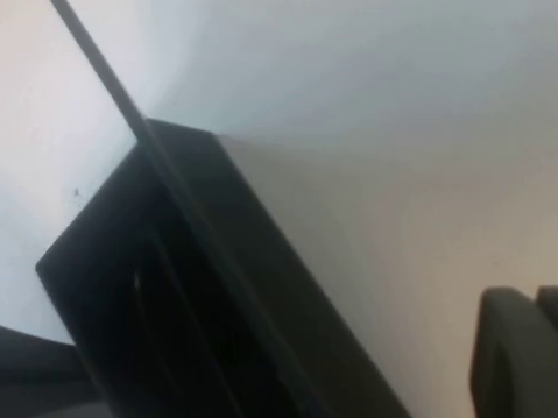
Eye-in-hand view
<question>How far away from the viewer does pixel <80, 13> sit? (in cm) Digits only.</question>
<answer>31.2</answer>
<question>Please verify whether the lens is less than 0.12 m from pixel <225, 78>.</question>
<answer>Nope</answer>
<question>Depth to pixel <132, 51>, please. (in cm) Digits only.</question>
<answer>29.4</answer>
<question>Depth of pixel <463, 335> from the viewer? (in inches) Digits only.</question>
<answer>8.4</answer>
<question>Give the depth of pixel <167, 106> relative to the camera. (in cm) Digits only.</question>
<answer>28.2</answer>
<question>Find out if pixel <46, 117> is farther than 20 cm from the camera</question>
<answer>Yep</answer>
